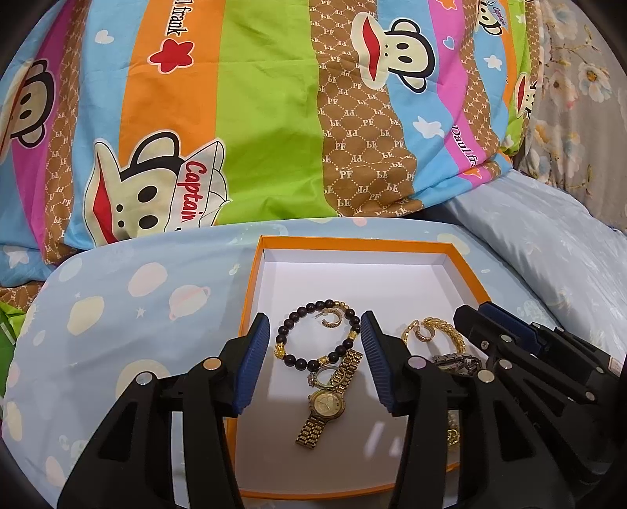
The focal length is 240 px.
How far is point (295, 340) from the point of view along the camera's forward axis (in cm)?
17.1

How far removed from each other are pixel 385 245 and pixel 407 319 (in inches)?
3.09

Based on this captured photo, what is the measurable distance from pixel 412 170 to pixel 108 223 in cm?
42.9

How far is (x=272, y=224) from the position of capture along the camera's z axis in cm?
27.7

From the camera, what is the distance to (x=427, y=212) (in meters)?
0.355

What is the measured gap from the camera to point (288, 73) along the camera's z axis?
27.2 centimetres

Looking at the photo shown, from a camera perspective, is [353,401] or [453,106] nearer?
[353,401]

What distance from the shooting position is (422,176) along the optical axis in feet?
1.113

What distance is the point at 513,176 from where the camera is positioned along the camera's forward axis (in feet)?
1.737

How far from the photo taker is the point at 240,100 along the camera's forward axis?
10.29 inches

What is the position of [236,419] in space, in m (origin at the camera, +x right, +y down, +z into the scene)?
(-0.047, 0.101, 0.117)

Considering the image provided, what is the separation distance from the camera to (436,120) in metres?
0.355

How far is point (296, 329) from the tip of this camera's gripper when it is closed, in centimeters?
5.6

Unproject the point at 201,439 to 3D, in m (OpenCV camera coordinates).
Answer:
(-0.029, 0.048, 0.044)

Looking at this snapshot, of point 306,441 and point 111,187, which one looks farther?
point 111,187

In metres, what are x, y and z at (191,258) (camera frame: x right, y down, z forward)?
(-0.125, 0.004, 0.227)

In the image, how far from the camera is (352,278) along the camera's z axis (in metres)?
0.227

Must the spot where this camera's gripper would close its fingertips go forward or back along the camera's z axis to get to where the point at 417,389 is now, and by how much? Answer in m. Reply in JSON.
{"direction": "back", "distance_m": 0.064}

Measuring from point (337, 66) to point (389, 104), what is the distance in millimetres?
112

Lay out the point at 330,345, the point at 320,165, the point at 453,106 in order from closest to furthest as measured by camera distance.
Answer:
the point at 330,345, the point at 320,165, the point at 453,106

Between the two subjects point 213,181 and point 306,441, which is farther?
point 213,181

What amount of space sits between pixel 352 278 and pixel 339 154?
7.73 inches

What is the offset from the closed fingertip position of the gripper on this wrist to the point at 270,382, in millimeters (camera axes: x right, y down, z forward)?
(-28, 50, 12)

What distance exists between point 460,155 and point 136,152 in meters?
0.543

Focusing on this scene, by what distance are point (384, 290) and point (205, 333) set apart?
0.523 feet

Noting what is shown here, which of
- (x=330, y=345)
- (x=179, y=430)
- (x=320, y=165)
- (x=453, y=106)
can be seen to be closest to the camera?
(x=179, y=430)

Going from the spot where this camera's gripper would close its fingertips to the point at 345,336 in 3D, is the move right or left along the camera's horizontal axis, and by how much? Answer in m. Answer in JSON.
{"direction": "right", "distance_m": 0.025}
